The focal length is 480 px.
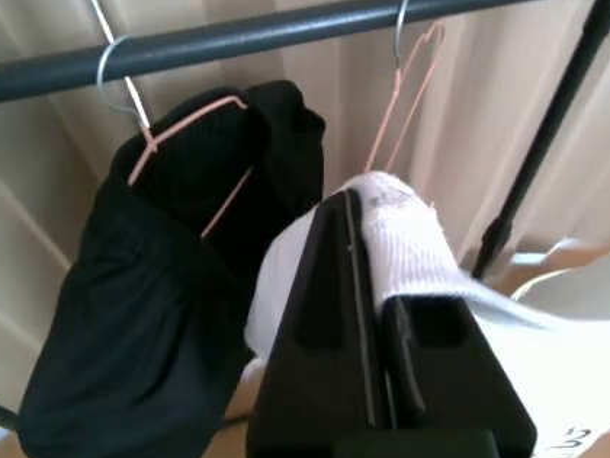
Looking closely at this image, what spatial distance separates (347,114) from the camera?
0.82m

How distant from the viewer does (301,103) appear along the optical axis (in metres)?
0.56

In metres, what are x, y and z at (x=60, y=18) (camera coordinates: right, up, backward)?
(-0.258, 0.223, -0.507)

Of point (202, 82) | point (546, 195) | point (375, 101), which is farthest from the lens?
point (546, 195)

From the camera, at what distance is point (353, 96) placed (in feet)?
2.57

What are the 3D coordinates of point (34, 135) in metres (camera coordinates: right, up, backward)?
(-0.334, 0.115, -0.598)

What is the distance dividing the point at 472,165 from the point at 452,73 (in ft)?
0.86

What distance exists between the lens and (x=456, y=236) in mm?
1234

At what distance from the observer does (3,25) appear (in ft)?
1.68

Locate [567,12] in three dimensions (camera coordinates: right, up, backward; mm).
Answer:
(404, 334, -705)

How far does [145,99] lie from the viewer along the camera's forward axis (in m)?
0.60

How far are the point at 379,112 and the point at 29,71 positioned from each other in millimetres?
580

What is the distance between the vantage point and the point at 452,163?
3.297 ft

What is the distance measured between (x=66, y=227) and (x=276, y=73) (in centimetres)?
40.0

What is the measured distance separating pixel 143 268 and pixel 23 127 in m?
0.32

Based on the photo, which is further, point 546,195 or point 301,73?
point 546,195

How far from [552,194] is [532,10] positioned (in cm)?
60.7

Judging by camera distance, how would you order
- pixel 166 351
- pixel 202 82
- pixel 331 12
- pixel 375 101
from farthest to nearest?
pixel 375 101 > pixel 202 82 > pixel 166 351 > pixel 331 12

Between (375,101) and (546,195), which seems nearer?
(375,101)

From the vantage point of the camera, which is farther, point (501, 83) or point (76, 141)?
point (501, 83)

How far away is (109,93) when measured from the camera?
581mm

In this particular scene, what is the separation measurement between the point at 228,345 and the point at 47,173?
1.180 feet

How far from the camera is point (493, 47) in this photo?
0.76 metres
